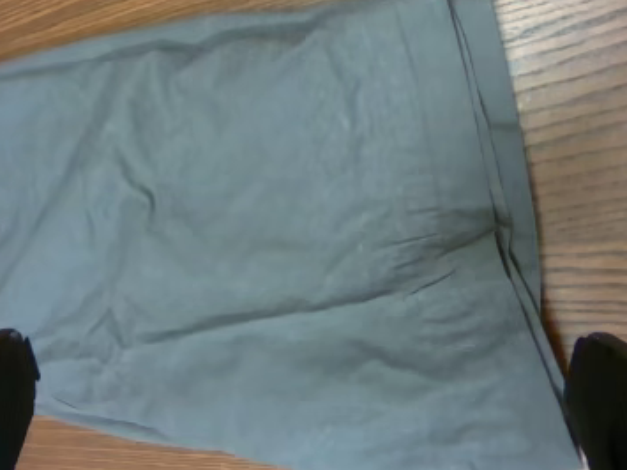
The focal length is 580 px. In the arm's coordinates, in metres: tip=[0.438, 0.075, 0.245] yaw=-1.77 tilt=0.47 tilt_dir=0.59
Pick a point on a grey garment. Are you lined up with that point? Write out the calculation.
Grey garment: at (212, 197)
Where the gripper would land: (449, 170)
Gap right in the image ≈ -0.154 m
Gap up in the image ≈ -0.027 m
Image right, in the arm's axes = (cos(yaw), sin(yaw)) = (cos(-1.77), sin(-1.77)) = (-0.198, -0.980)
Image up, in the arm's axes = (-sin(yaw), cos(yaw)) = (0.980, -0.198)
Move = gap right × image right + gap up × image up = -0.154 × (-0.198, -0.980) + (-0.027) × (0.980, -0.198) = (0.004, 0.156) m
New position = tip + move = (0.438, 0.075) + (0.004, 0.156) = (0.442, 0.231) m
Distance to move = √(0.004² + 0.156²) = 0.156 m
Lined up (within 0.02 m)? 0.156 ≥ 0.02, so no
